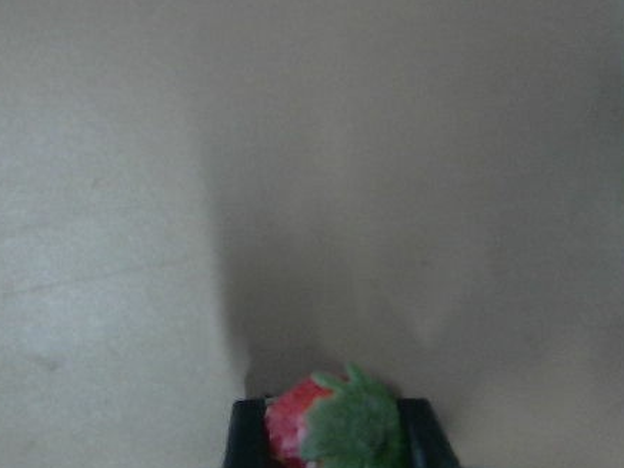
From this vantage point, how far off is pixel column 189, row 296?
About 15.1 cm
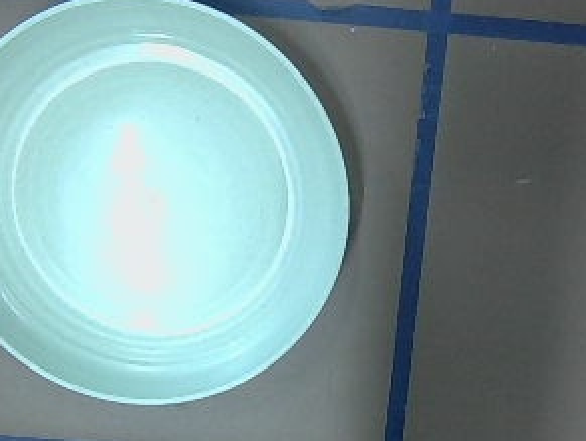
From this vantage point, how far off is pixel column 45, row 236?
About 47.7 cm
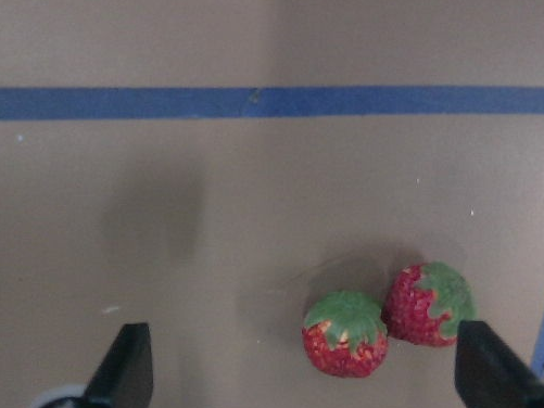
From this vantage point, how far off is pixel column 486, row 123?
About 18.7 cm
